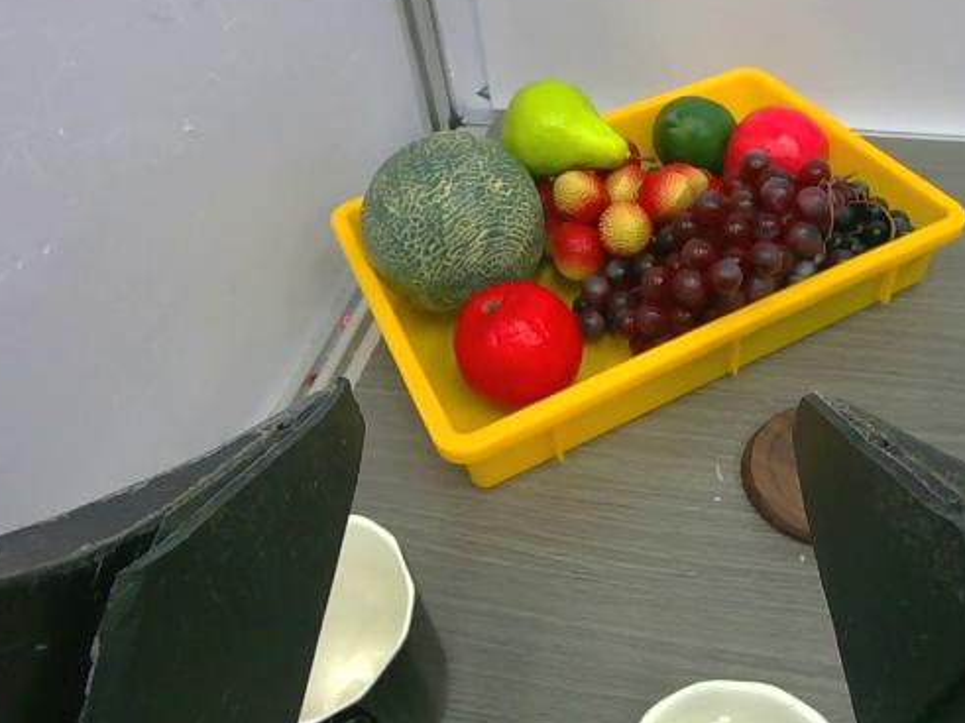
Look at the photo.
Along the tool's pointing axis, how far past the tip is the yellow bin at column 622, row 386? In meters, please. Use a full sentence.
The approach depth from the fingertips to the yellow bin at column 622, row 386 is about 0.163 meters.
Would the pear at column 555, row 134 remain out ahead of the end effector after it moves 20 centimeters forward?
yes
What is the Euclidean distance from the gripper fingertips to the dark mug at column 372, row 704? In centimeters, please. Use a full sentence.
Measured at the fingertips, my distance to the dark mug at column 372, row 704 is 19.8 centimeters.
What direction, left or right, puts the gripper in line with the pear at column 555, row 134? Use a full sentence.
The pear at column 555, row 134 is positioned to the gripper's left.
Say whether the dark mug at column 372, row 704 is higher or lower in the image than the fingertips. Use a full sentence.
In the image, the dark mug at column 372, row 704 appears lower than the fingertips.
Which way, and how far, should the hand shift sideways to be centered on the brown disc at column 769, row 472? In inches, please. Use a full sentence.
The lateral move that lines the hand up with the brown disc at column 769, row 472 is 3.9 inches to the right.
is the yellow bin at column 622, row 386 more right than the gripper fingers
yes
